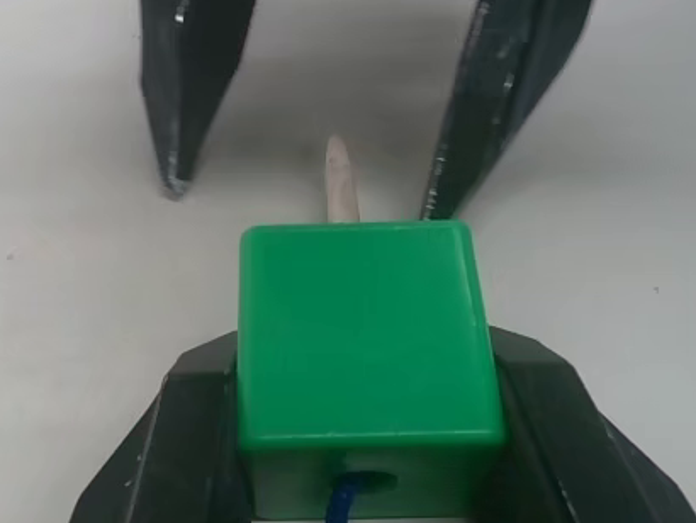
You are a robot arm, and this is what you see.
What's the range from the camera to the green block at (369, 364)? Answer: 2.9 inches
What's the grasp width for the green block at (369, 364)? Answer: 1.1 inches
